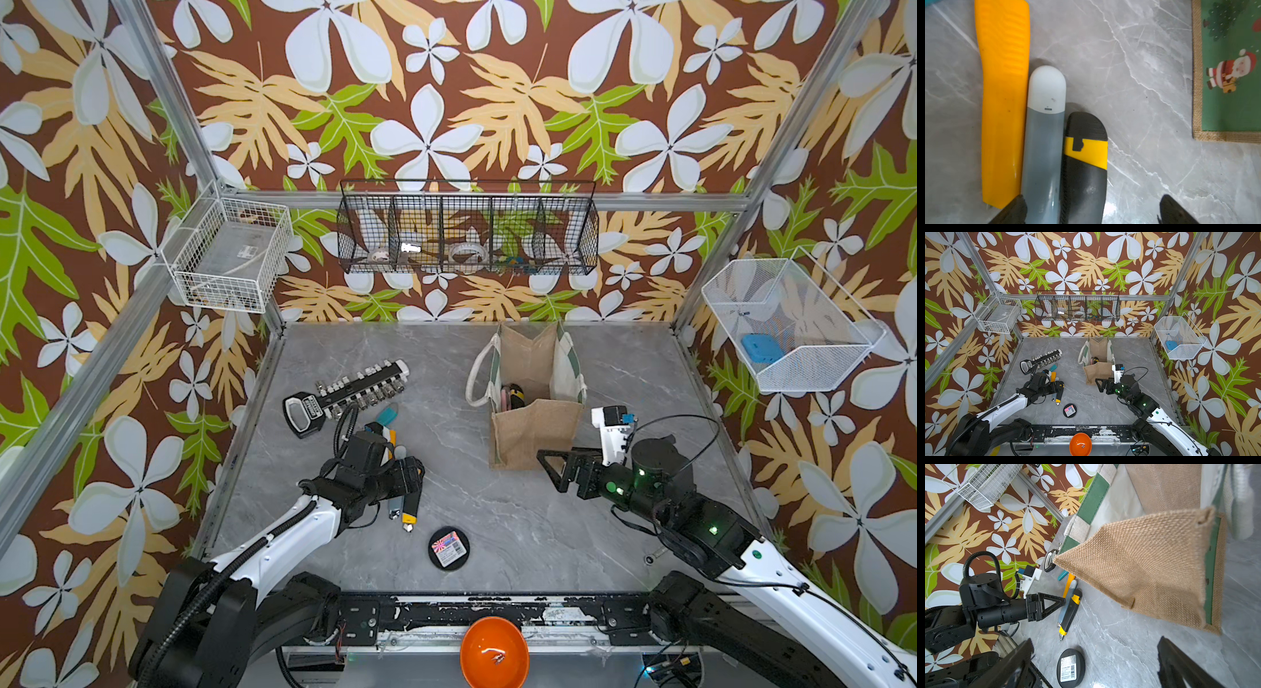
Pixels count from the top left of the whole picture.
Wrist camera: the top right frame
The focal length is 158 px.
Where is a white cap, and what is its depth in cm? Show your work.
Location: (1047, 88)
Endpoints: (1045, 113), (1048, 65)
Span in pixels = sqrt((1048 - 1045)^2 + (113 - 65)^2) = 48 px
True span: about 3.4 cm
Depth = focal length * true span / span in pixels = 158 * 3.4 / 48 = 11.2 cm
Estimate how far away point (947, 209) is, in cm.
10.1
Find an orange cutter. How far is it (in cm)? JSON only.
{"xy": [1003, 98], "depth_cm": 10.7}
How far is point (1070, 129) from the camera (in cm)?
12.7
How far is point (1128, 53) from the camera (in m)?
0.177
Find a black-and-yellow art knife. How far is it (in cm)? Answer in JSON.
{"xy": [1082, 183], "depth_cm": 12.6}
